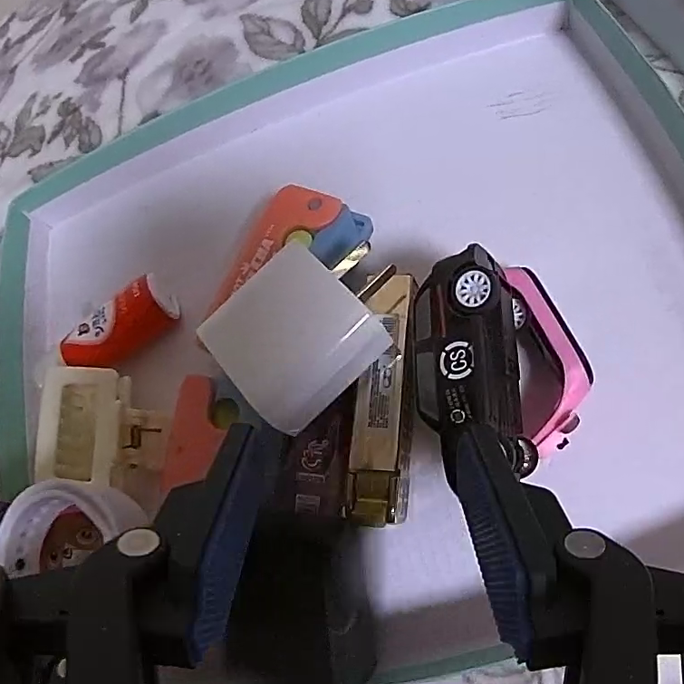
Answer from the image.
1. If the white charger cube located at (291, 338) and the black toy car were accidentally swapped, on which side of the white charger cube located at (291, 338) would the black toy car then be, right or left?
Left.
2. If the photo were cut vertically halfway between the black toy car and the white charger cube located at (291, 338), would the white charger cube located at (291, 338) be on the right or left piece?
Left.
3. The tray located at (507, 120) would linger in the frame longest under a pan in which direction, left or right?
Right.
